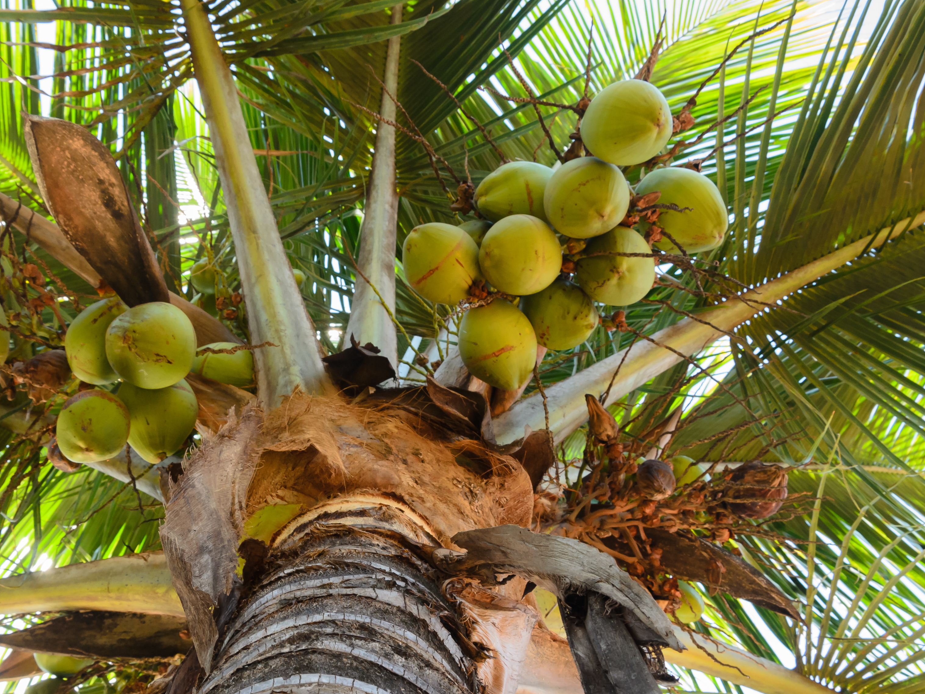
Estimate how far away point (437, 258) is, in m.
1.70
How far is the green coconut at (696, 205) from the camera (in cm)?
170.9
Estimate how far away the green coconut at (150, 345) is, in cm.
143.7
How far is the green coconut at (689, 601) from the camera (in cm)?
199.1
